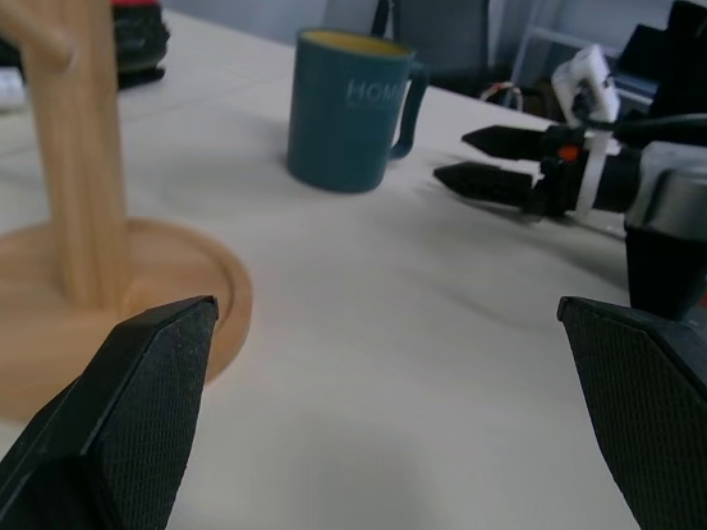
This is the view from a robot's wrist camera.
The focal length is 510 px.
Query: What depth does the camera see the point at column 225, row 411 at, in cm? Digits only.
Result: 18.2
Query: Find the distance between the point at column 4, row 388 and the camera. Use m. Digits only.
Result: 0.161
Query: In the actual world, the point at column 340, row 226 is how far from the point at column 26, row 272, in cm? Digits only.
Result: 17.4
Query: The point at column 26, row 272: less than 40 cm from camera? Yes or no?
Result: Yes
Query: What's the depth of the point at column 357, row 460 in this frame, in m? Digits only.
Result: 0.175
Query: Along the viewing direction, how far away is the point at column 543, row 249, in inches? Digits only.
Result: 13.7
